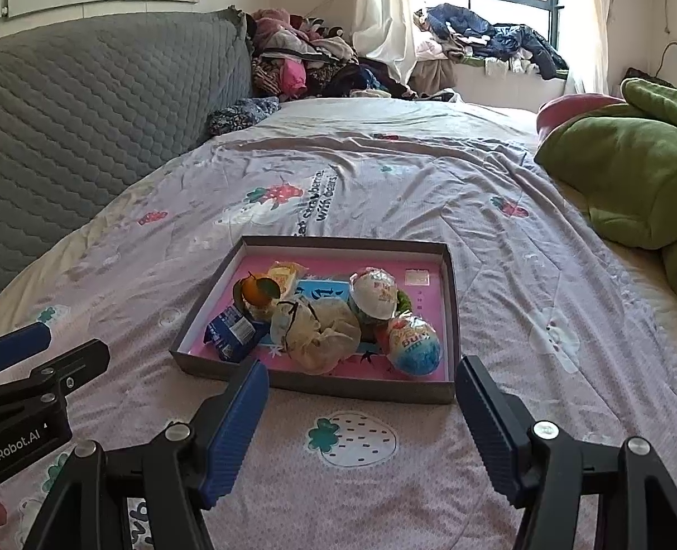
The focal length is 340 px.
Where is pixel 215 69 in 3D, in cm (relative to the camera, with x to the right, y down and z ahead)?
(-55.5, -88.9, 123.5)

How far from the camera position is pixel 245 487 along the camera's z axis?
23.4 cm

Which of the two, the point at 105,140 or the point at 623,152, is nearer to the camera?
the point at 623,152

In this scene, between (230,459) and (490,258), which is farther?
(490,258)

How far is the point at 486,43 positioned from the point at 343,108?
178.8 cm

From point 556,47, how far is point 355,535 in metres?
3.723

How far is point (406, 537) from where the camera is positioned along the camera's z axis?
0.635 ft

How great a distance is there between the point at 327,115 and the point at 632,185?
1.106 metres

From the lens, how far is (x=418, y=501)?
216 millimetres

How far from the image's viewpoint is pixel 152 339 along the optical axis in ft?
1.216

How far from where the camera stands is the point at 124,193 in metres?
0.791

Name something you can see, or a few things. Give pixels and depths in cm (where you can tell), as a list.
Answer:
- cream mesh pouch (320, 335)
- blue snack pack (229, 334): 34.7 cm
- pink floor (361, 368): 33.4 cm

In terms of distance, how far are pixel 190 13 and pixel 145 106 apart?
2.444 feet

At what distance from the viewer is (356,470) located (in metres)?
0.243

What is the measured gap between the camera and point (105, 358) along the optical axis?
151mm

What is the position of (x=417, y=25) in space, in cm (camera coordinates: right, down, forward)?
(58.3, -197.5, 213.9)

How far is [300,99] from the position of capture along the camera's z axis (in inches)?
64.53

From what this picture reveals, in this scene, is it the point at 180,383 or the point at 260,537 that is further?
the point at 180,383
